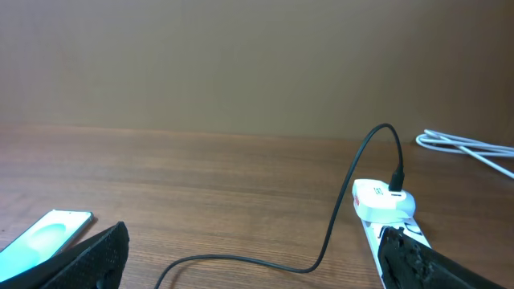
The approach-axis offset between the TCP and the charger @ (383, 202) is 198 mm.
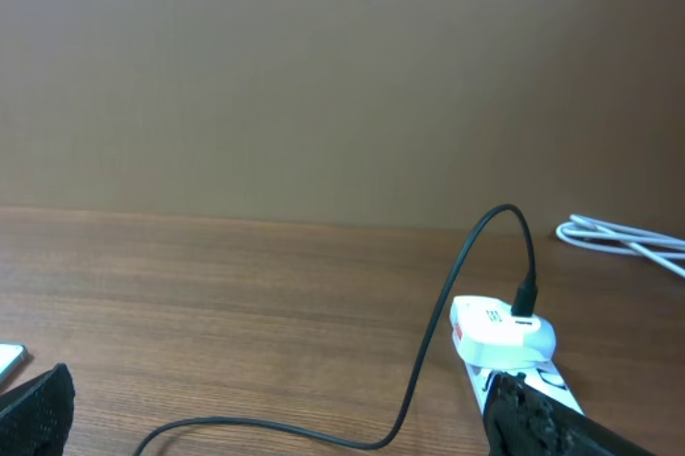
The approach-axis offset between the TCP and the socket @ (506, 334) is 196 mm.
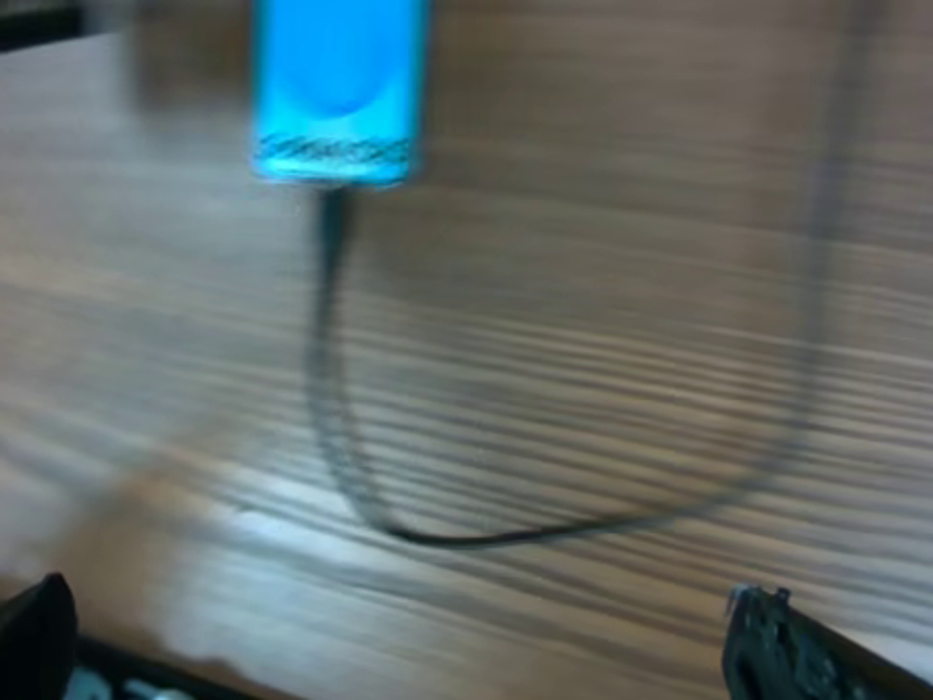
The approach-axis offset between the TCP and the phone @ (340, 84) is 219 mm.
